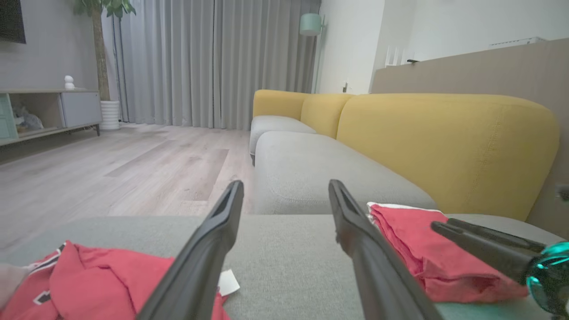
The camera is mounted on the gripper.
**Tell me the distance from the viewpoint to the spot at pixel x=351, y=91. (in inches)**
Depth: 83.5 in.

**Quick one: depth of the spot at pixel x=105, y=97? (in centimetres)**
Roughly 255.8 cm.

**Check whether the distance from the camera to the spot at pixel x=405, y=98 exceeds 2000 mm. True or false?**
false

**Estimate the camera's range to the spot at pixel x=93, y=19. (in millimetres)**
Maybe 2281 mm.

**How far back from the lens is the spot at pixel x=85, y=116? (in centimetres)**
Around 206.9 cm.

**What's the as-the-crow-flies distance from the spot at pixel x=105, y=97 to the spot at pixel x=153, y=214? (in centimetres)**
It's about 244.4 cm.

